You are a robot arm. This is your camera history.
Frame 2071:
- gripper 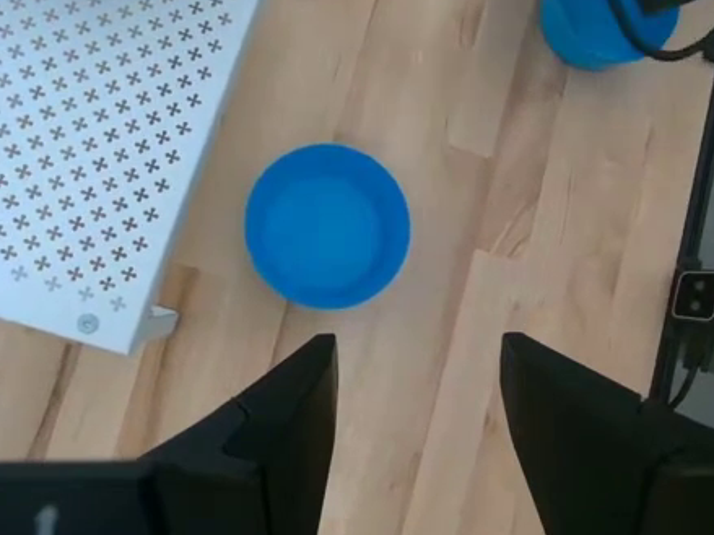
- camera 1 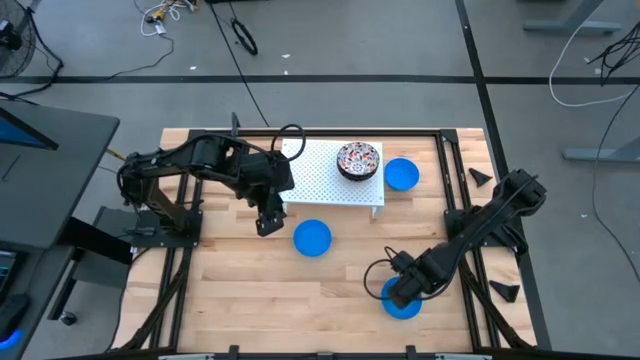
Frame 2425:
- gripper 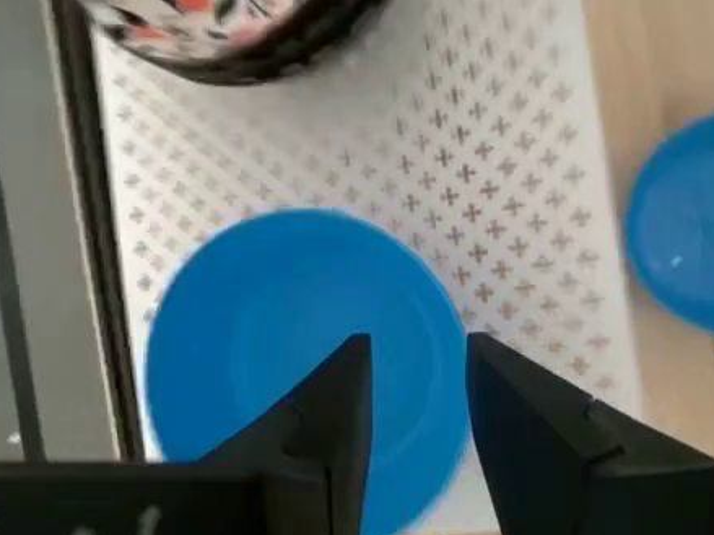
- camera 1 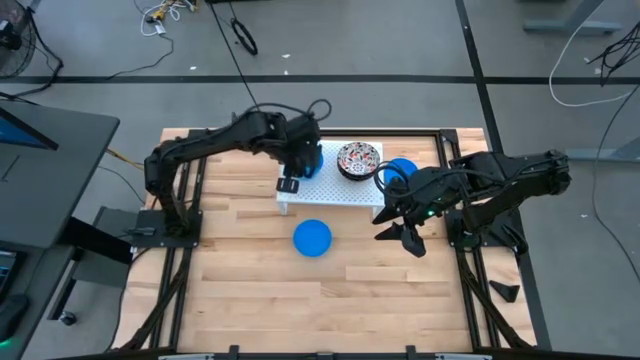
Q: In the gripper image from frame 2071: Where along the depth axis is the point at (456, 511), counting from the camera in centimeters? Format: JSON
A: {"value_cm": 43.4}
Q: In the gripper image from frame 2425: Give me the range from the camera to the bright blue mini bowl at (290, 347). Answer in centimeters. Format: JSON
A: {"value_cm": 22.9}
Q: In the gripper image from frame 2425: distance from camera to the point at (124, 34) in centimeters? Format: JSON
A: {"value_cm": 16.8}
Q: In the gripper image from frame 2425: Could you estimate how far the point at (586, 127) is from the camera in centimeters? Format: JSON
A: {"value_cm": 19.9}
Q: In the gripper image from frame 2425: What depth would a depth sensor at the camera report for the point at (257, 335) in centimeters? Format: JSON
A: {"value_cm": 23.1}
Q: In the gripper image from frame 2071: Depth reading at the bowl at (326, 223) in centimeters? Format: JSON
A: {"value_cm": 42.4}
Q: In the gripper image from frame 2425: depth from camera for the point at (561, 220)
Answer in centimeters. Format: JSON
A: {"value_cm": 20.1}
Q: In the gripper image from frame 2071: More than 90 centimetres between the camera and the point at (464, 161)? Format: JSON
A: {"value": false}
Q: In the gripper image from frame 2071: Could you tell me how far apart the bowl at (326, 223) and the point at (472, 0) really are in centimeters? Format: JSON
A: {"value_cm": 24.1}
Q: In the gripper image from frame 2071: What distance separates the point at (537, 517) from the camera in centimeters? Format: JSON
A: {"value_cm": 44.5}
